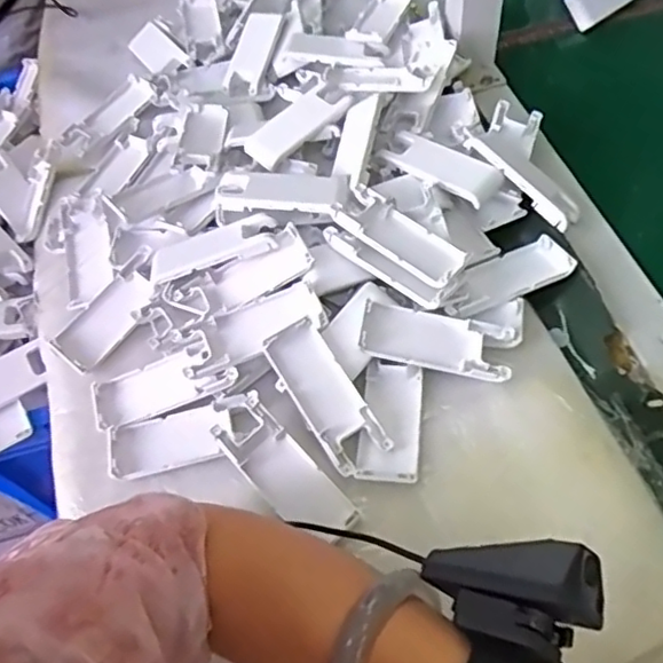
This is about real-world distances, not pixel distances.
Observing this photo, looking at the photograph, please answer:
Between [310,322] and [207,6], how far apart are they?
424 mm

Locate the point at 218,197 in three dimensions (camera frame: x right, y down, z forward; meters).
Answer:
(-0.089, -0.105, 0.506)

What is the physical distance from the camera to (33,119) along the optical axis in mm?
682

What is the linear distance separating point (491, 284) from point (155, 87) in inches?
15.37

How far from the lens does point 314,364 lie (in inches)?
17.40

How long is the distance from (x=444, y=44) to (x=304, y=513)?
0.437 m

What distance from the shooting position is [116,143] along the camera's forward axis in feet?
1.961

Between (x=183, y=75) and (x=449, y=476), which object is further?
(x=183, y=75)

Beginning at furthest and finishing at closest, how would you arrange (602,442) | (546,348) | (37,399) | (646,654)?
(37,399), (546,348), (602,442), (646,654)

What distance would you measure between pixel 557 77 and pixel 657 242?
0.673ft

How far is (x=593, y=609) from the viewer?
0.271 m

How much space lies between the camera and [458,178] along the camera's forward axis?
513mm

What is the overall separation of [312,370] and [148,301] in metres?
0.144

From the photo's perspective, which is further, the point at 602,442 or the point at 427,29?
the point at 427,29

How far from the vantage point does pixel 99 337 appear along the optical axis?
48.9cm

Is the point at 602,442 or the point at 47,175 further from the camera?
the point at 47,175

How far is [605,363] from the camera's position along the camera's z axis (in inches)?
18.17

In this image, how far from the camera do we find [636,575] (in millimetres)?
386

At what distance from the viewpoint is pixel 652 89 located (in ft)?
2.002

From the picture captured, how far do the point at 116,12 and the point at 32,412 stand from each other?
0.526 m

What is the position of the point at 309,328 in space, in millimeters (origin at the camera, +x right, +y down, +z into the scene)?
(-15, -3, 448)

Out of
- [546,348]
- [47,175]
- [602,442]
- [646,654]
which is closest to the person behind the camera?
[646,654]

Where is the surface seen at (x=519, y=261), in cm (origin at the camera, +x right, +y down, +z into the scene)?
(14.0, -5.3, 49.6)
